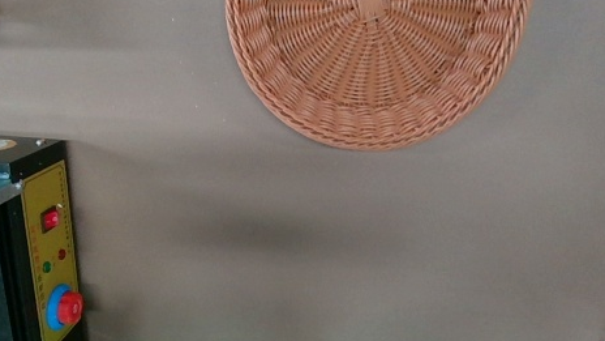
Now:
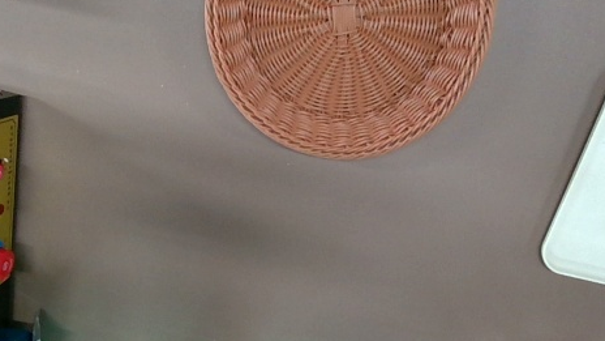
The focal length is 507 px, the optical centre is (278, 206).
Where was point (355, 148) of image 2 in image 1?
[403, 135]
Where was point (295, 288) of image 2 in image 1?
[363, 288]
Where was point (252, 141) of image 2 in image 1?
[295, 146]
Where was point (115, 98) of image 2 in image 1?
[153, 127]
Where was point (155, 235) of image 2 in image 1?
[214, 256]
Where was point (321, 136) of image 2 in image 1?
[366, 129]
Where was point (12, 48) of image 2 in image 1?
[48, 97]
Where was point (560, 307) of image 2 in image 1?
out of view
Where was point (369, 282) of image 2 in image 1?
[440, 271]
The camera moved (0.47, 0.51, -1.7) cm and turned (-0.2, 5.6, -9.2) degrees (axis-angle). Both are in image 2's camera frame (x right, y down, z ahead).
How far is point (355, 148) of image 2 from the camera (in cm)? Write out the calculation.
Same point in image 1: (403, 135)
Lens distortion: small
With the camera's turn undone = (403, 135) rotated by (0.2, -5.6, 9.2) degrees = (361, 151)
Parallax in x = 361 - 355 = 6 px, too small to triangulate
Estimated depth ≈ 56.4 cm
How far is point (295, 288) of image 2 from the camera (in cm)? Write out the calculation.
Same point in image 1: (363, 288)
Lens distortion: small
With the camera's turn undone = (363, 288) rotated by (0.2, -5.6, 9.2) degrees = (299, 294)
Parallax in y = 294 - 288 = 6 px, too small to triangulate
Estimated depth ≈ 68.5 cm
